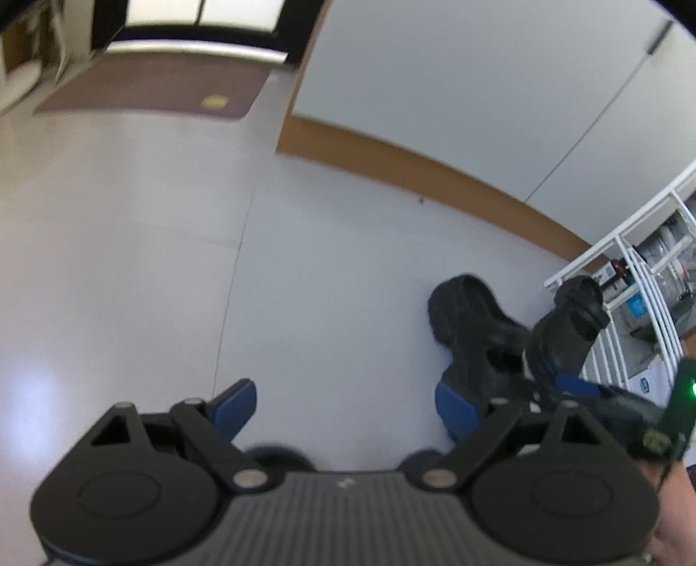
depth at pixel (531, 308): 56.2 centimetres
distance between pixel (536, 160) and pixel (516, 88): 16.6 centimetres
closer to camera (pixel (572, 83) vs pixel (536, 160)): Pixel (572, 83)
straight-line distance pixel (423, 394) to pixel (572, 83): 55.3 centimetres
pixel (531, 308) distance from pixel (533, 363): 14.3 centimetres
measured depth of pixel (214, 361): 31.6 centimetres
